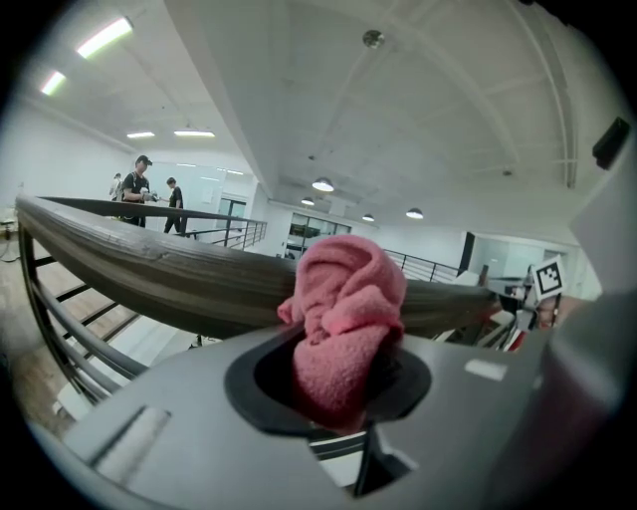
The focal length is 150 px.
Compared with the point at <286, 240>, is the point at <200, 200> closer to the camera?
Yes.
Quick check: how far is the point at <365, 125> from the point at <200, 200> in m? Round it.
Around 4.9 m.
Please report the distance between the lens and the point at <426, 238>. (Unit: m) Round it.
Around 5.0 m.
